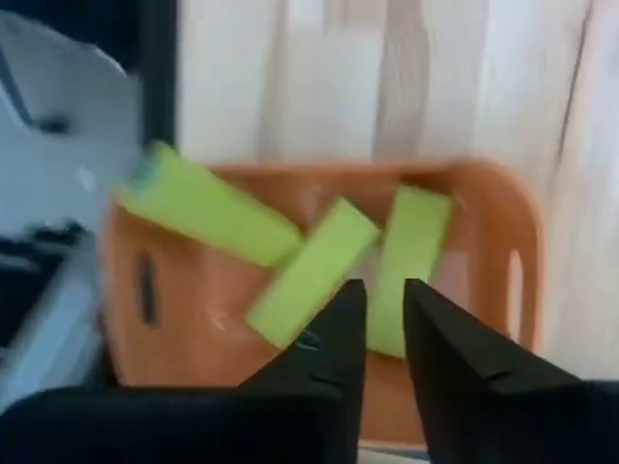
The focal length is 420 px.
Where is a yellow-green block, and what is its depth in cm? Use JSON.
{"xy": [342, 239], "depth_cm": 17.8}
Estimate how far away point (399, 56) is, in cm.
18.6
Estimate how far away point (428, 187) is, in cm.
18.8
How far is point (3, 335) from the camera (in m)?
0.24
